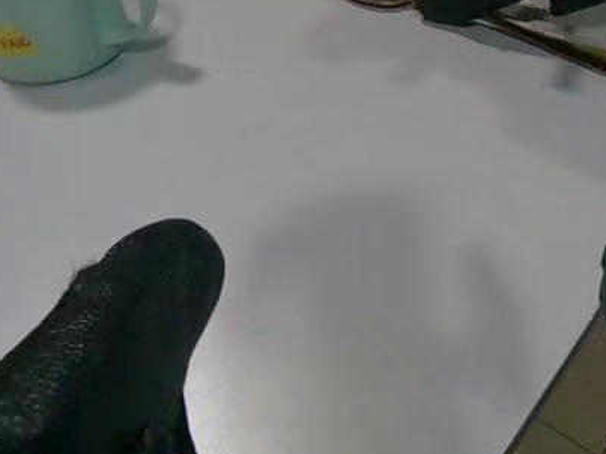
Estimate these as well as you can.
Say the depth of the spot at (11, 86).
13.0 inches.

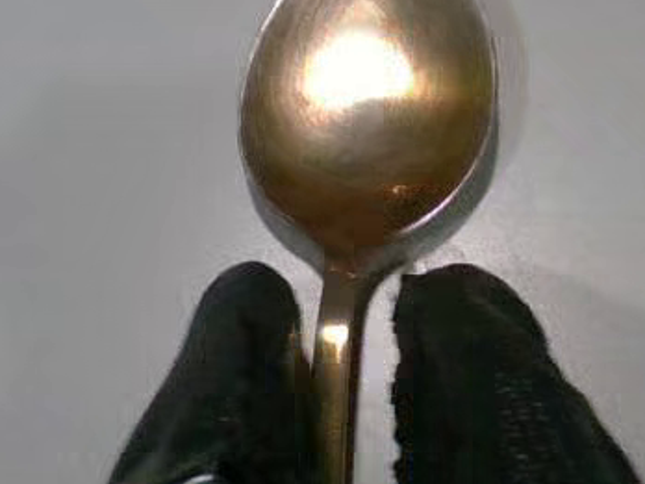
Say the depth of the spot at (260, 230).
4.6 inches.

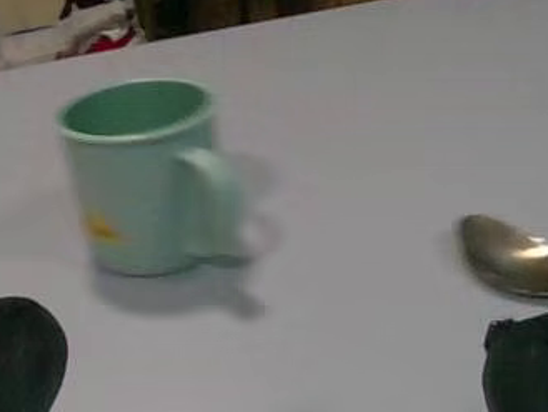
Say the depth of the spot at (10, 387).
3.1 inches.

